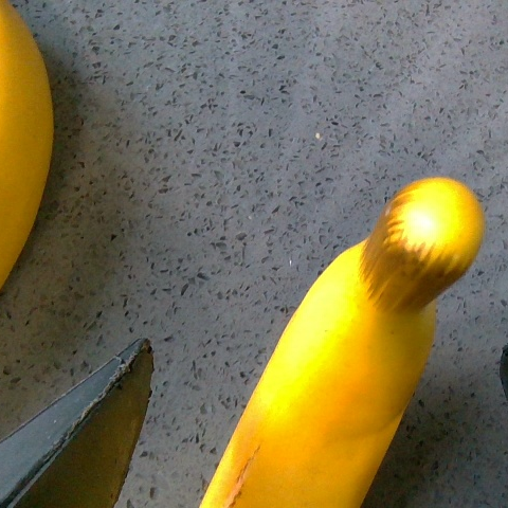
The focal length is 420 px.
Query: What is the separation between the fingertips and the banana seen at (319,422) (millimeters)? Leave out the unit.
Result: 17
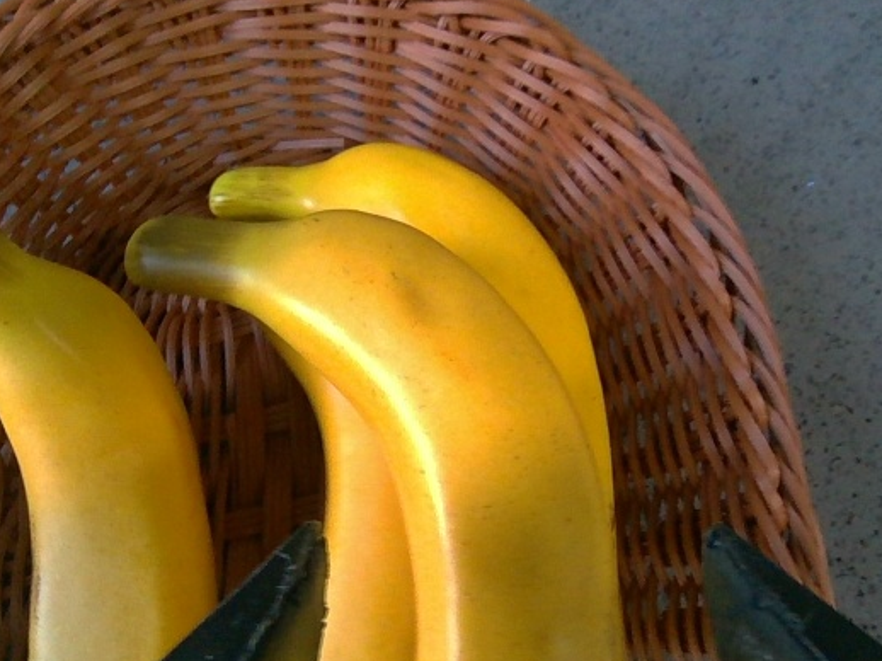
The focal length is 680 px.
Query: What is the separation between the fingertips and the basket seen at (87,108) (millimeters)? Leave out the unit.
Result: 181
